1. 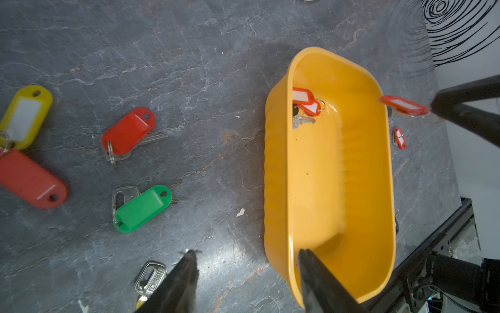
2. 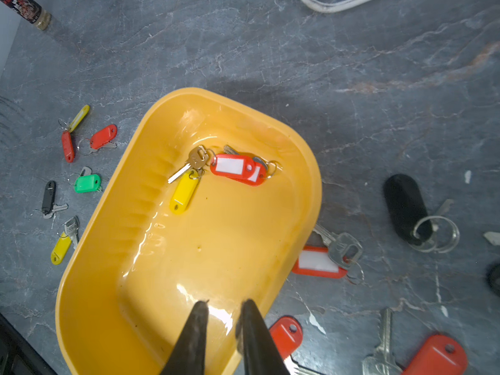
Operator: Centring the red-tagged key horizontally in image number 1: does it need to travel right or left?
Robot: right
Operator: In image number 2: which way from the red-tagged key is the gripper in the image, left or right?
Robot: right
